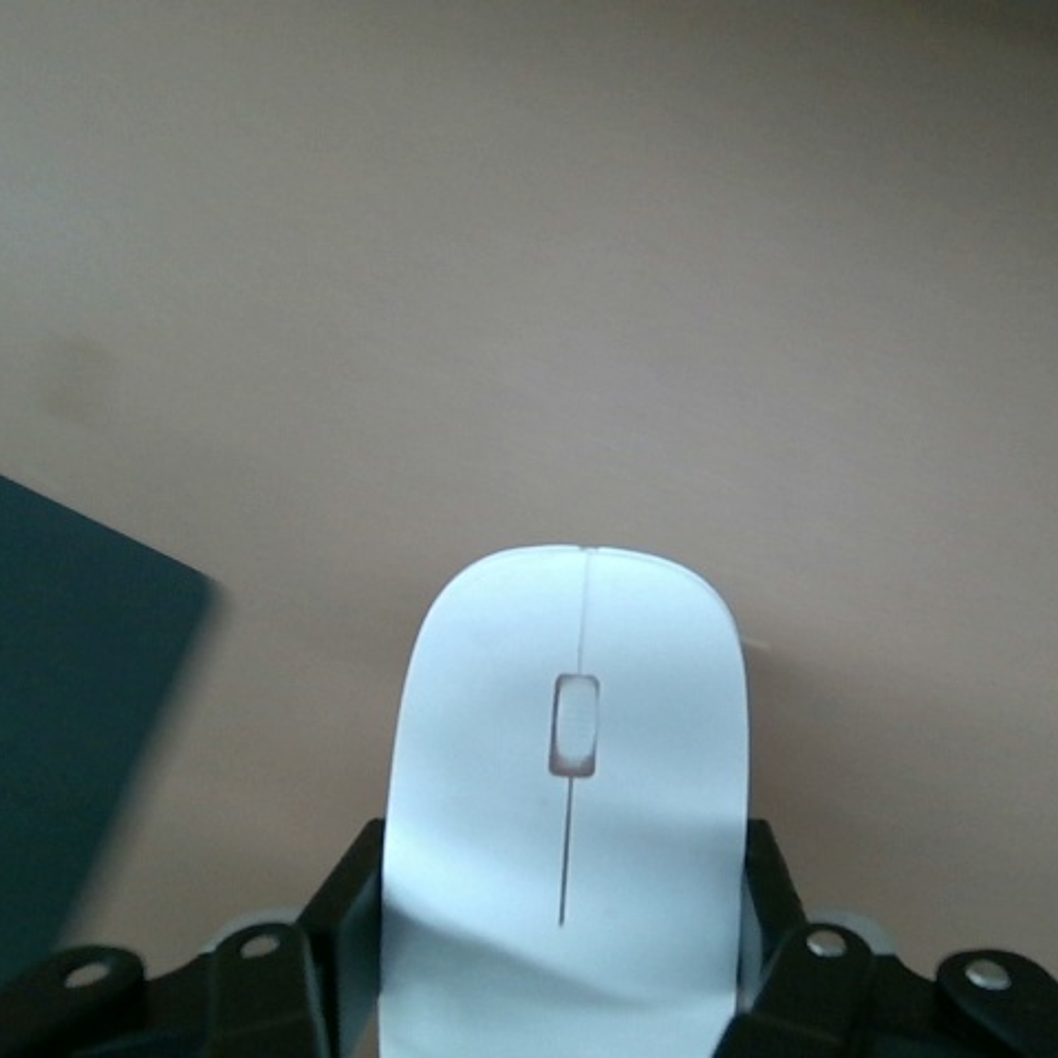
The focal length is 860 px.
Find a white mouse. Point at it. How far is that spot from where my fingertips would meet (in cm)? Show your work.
Where the fingertips would meet: pixel (566, 861), depth ≈ 16.4 cm
White mouse: pixel (565, 843), depth ≈ 13.4 cm
Forward = object depth − fingertip depth = 13.4 − 16.4 = -3.0 cm
Right of the fingertips ≈ 0.2 cm
Down from the fingertips ≈ -1.4 cm
Distance = √(forward² + right² + down²) = √((-3.0)² + 0.2² + (-1.4)²) = 3.3 cm
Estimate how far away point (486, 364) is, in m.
0.299
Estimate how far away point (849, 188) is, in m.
0.287
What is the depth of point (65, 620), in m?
0.314
